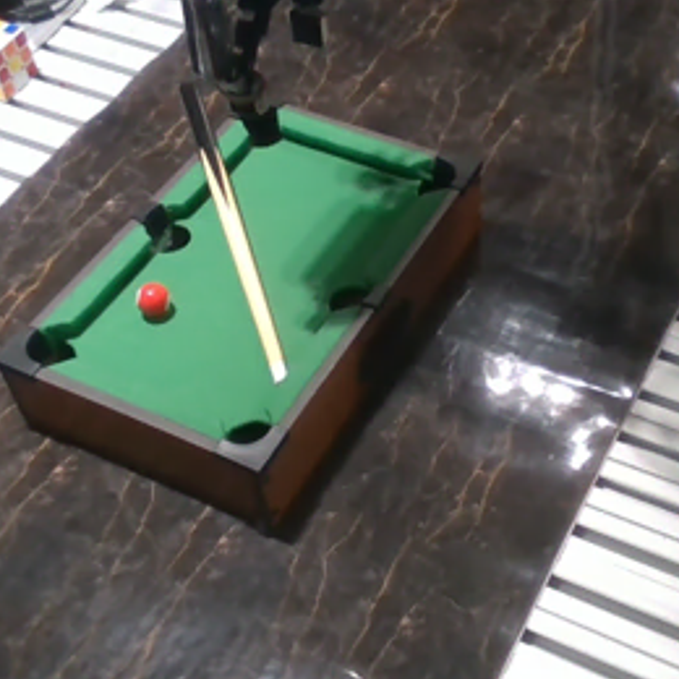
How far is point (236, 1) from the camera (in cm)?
76.5
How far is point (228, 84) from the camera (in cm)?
78.7
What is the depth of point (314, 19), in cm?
84.5
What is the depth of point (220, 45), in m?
0.740
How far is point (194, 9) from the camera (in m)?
0.730
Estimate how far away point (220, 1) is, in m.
0.724
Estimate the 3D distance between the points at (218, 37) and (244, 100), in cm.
6.6
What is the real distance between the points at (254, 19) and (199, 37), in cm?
3.9
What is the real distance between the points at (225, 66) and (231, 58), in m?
0.007
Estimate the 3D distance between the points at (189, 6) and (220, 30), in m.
0.023
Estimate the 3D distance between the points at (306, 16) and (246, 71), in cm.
9.3
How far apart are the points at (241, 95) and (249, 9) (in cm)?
5.7
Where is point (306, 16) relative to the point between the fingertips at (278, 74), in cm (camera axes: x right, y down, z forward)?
1.9, -4.2, 0.9
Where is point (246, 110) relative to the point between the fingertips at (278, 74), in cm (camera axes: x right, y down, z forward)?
-1.6, 3.2, -3.6
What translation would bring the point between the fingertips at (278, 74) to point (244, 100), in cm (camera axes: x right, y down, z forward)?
-1.7, 2.6, -4.3
